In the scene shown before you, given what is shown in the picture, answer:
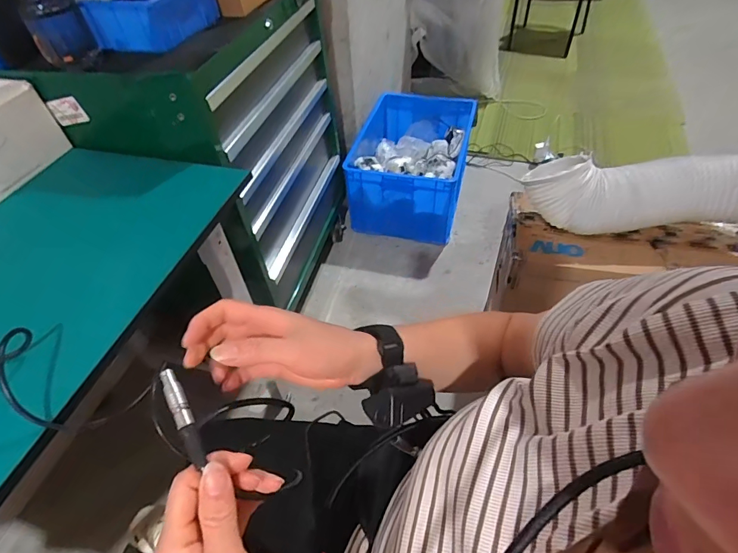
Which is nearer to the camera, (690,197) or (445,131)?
(690,197)

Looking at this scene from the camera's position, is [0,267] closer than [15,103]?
Yes

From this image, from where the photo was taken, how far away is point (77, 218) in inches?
27.26

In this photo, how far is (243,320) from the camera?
35.3 cm

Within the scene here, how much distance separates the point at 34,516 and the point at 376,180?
4.613ft

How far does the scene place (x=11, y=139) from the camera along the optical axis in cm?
70.9

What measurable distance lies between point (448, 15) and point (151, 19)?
211.4cm

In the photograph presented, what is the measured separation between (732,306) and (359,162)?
1.459 metres

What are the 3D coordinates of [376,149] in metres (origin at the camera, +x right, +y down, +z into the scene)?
(0.035, -0.596, 1.965)

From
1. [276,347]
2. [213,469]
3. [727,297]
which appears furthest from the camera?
[276,347]

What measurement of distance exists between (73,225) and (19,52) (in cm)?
35.7

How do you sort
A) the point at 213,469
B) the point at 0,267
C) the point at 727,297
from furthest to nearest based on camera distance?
the point at 0,267, the point at 213,469, the point at 727,297

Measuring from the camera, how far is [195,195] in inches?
28.11

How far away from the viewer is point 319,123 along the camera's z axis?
4.462 feet

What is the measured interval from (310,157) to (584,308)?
48.40 inches

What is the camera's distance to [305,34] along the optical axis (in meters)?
1.229

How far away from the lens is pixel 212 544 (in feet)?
0.804

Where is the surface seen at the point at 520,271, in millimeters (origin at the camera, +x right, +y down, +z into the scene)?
(336, -11, 930)

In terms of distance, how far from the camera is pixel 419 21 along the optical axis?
2.320 meters

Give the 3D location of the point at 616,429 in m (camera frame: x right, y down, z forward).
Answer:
(0.132, 0.081, 0.223)

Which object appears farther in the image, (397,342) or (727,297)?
(397,342)

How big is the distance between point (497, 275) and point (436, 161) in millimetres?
699

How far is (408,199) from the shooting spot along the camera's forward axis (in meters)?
1.503
